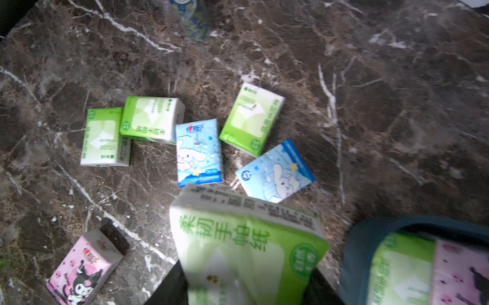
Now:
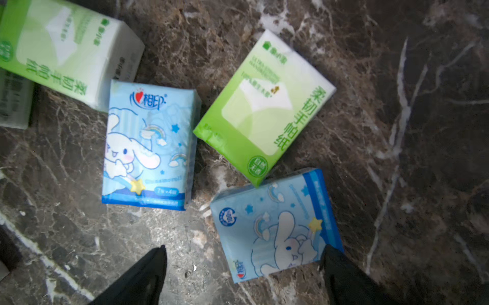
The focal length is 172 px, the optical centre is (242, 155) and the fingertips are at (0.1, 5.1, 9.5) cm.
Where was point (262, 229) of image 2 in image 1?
[265, 176]
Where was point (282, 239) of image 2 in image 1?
[277, 179]
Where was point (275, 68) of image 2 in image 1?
[252, 97]
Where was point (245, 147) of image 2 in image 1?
[246, 137]
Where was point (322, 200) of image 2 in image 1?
[293, 153]
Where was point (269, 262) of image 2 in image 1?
[274, 194]
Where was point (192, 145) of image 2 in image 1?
[219, 146]
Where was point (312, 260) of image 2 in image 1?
[298, 187]
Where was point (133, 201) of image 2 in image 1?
[195, 180]
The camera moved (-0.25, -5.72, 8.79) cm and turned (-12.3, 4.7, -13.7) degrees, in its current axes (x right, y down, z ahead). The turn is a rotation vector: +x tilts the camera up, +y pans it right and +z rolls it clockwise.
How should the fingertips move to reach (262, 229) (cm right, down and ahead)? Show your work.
In image 1: (265, 176)
Lens distortion: small
Corrected for the turn = (265, 176) rotated by (12.3, -4.7, 13.7) degrees = (250, 142)
Parallax in y = 142 − 229 = -87 px
Pixels from centre = 142 − 155 = -13 px
Depth = (focal length × move down − pixels from centre × move ahead) ÷ parallax = (172 × (-5.72) − (-13) × 8.79) ÷ (-87) = (-983.84 − (-114.27)) ÷ (-87) = -869.57 ÷ (-87) = 10.0 cm
Right of the camera ≈ 1.2 cm
Down from the camera ≈ 4.0 cm
Offset = (right, down, depth) − fingertips = (1.2, 4.0, 10.0) − (0.1, 5.1, 9.5) = (1.1, -1.1, 0.5) cm
Between the fingers? maybe
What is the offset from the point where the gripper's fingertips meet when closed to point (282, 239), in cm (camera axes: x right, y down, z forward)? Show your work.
In image 1: (277, 179)
Lens distortion: small
Corrected for the turn = (277, 179) rotated by (12.3, -4.7, 13.7) degrees = (260, 148)
Parallax in y = 148 − 239 = -91 px
Pixels from centre = 148 − 155 = -7 px
Depth = (focal length × move down − pixels from centre × move ahead) ÷ parallax = (172 × (-5.72) − (-7) × 8.79) ÷ (-91) = (-983.84 − (-61.53)) ÷ (-91) = -922.31 ÷ (-91) = 10.1 cm
Right of the camera ≈ 2.4 cm
Down from the camera ≈ 4.6 cm
Offset = (right, down, depth) − fingertips = (2.4, 4.6, 10.1) − (0.1, 5.1, 9.5) = (2.3, -0.5, 0.6) cm
Between the fingers? maybe
